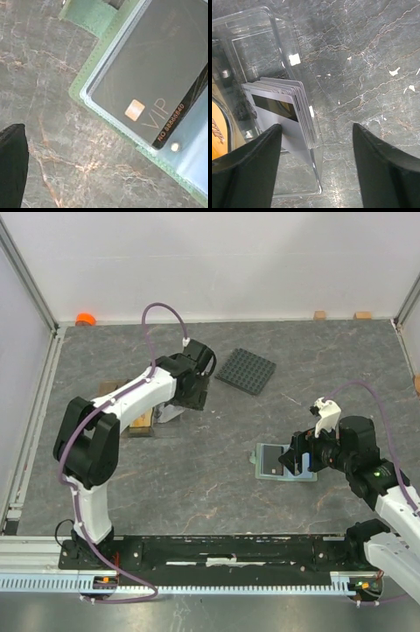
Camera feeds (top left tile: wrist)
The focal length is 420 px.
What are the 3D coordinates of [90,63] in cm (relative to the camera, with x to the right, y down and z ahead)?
(-0.8, -2.6, 26.7)

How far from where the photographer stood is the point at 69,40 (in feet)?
0.914

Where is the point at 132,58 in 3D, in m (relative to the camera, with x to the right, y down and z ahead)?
(0.017, -0.027, 0.247)

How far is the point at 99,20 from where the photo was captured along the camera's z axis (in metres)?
0.262

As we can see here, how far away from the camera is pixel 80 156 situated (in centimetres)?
27.2

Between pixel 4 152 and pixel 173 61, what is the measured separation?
0.451 feet

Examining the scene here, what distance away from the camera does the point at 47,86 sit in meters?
0.284

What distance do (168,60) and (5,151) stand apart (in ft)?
0.447

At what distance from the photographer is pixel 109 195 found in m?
0.264

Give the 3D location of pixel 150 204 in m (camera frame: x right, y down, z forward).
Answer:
(0.028, 0.060, 0.253)

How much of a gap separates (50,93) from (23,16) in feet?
0.192

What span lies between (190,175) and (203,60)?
0.065 m

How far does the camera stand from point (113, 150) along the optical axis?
10.38 inches

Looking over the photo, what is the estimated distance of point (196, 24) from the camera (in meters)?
0.233

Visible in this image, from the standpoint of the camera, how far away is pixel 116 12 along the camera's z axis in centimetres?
26.1

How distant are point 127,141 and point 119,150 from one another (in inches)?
0.43

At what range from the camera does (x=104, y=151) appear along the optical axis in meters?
0.266
